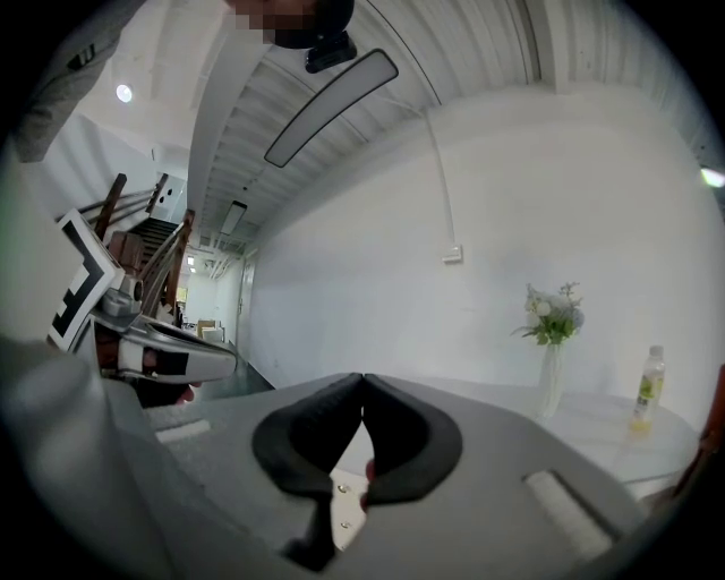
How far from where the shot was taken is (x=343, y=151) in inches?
56.22

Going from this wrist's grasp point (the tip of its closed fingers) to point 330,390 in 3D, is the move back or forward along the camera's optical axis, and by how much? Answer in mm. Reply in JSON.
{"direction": "back", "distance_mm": 20}

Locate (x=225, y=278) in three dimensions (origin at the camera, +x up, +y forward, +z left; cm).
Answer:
(40.8, 480.7, 461.7)

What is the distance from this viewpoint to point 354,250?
116.6 cm

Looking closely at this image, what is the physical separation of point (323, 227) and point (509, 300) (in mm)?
1446

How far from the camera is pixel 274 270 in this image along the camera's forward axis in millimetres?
2077

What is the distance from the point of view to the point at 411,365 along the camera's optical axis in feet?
2.619

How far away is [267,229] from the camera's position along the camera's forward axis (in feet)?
8.614

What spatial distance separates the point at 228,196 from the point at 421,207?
280.0 centimetres

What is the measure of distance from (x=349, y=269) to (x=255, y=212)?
8.237ft

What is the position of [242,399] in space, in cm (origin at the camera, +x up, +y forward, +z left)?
(-5.2, 6.4, 5.8)

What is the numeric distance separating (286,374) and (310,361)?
52.4cm

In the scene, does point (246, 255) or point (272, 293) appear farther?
point (246, 255)

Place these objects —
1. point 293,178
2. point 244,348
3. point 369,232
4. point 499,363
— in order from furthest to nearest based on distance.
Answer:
1. point 244,348
2. point 293,178
3. point 369,232
4. point 499,363

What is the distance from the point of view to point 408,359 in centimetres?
81.6

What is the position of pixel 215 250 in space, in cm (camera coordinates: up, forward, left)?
(102.0, 356.0, 384.2)

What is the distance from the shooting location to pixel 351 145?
136.2 cm

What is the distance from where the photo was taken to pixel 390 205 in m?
1.023

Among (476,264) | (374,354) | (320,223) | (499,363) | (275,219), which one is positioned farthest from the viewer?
(275,219)

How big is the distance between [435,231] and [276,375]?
206.0cm

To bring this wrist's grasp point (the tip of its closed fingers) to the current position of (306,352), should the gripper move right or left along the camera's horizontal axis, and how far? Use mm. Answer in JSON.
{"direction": "left", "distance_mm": 487}

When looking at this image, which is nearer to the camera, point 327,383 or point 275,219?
point 327,383

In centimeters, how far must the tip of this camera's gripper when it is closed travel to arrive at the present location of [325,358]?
121.9

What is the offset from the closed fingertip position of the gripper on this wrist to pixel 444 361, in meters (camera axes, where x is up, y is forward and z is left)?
(-0.272, 0.597, -0.370)

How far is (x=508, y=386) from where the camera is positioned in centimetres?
51.5

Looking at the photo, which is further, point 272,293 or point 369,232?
point 272,293

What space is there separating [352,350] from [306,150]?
1.901 meters
